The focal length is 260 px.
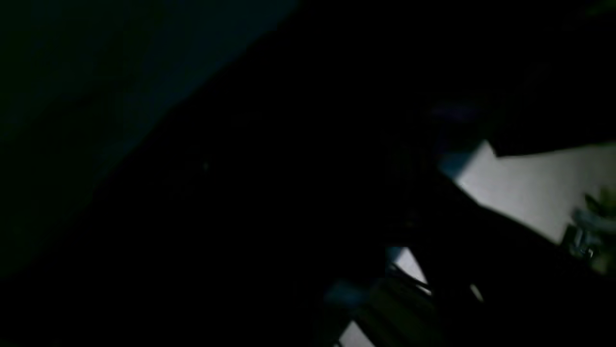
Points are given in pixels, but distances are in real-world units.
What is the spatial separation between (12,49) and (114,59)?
4.7cm

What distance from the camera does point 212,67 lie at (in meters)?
0.154

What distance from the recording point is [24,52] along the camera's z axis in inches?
5.21

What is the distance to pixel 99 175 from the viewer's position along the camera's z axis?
5.67 inches

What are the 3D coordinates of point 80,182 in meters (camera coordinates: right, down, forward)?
(-0.127, 0.003, 0.141)

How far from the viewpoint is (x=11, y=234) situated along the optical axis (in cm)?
13.2

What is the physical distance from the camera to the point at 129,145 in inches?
5.72

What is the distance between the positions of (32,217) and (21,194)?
0.013m

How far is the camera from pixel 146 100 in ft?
0.491

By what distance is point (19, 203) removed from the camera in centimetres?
13.3

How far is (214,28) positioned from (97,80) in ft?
0.234

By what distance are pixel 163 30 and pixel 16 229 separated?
0.133 meters

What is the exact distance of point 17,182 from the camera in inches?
5.22

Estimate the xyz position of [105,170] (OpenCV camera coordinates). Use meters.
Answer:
(-0.116, -0.003, 0.144)

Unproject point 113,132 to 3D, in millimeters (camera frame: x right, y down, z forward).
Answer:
(-112, -24, 145)

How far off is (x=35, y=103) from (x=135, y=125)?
48 millimetres

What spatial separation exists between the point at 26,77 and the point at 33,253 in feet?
0.303

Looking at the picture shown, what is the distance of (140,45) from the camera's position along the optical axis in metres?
0.148
